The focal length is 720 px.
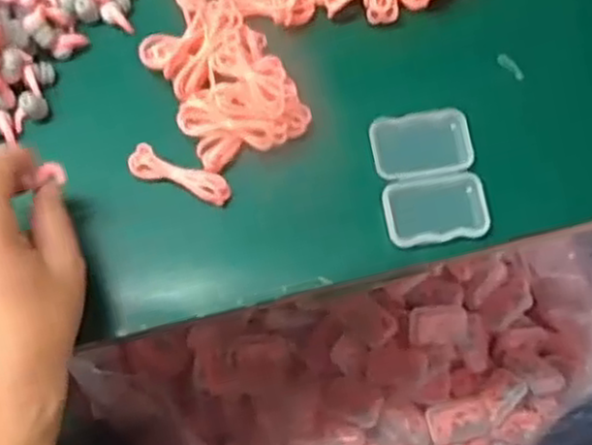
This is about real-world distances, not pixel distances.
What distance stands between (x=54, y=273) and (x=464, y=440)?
482 millimetres

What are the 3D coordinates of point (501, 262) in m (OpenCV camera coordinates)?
(0.211, 0.043, 0.758)

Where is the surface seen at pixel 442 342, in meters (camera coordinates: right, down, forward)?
(0.139, 0.115, 0.690)

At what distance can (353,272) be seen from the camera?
404mm

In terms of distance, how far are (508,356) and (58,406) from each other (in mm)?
522

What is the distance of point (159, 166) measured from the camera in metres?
0.406

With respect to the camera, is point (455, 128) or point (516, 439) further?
point (516, 439)

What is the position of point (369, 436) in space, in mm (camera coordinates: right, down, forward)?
(70, 203, 671)

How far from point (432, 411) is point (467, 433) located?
0.040 m

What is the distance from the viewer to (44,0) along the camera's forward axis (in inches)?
16.81

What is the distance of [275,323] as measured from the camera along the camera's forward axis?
73.7cm

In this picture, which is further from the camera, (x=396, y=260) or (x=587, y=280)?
(x=587, y=280)

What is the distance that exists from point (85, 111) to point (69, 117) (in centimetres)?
1.1

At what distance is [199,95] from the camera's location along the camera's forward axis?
1.378 ft

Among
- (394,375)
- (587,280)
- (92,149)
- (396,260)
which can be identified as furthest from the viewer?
(587,280)

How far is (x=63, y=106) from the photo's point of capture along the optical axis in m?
0.438

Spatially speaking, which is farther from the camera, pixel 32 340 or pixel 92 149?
pixel 92 149

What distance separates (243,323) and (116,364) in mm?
153

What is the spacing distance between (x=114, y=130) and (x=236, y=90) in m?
0.092

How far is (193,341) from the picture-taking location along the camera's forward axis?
0.731 metres

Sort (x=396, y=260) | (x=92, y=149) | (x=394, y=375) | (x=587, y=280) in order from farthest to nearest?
(x=587, y=280) > (x=394, y=375) > (x=92, y=149) > (x=396, y=260)

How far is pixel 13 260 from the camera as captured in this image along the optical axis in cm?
31.6

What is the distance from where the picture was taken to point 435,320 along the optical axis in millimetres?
690
